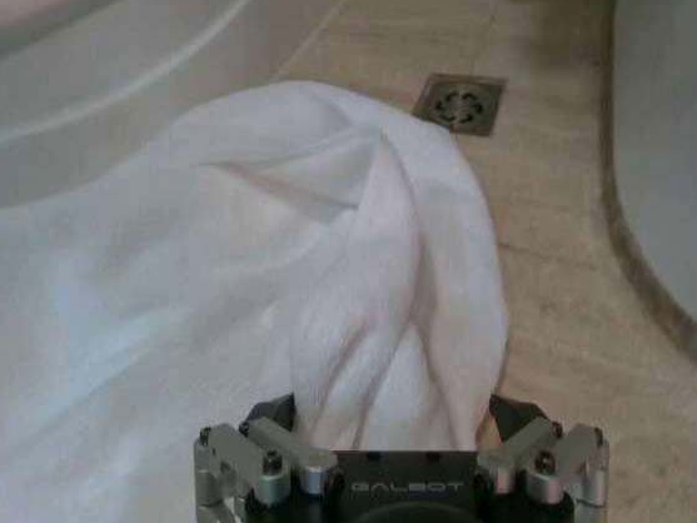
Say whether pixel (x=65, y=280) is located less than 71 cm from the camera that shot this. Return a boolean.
true
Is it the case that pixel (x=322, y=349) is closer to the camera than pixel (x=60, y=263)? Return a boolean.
true
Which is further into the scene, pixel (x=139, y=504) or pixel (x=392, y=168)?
pixel (x=392, y=168)
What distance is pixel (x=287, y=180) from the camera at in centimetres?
34.4
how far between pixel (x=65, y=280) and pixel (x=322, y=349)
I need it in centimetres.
24.8
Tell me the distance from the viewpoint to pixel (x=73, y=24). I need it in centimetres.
42.4
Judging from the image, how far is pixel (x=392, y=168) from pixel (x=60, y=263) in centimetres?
27.1
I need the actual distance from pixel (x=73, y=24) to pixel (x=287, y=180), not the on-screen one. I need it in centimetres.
27.0
